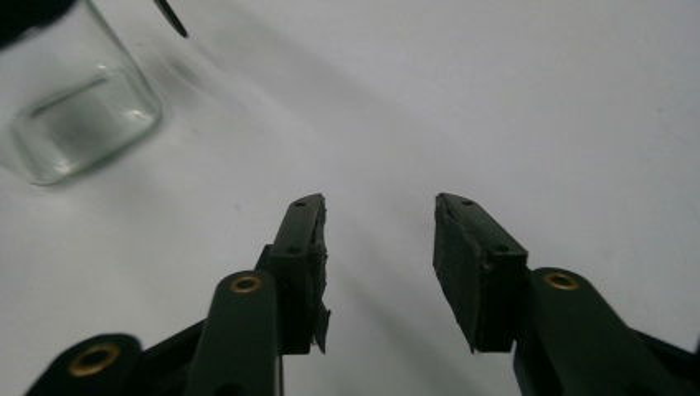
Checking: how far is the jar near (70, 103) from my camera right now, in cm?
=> 19.7
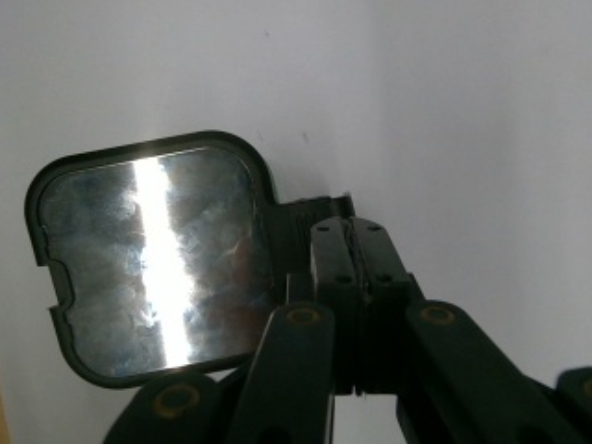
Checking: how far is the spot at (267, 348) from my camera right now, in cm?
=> 6.3
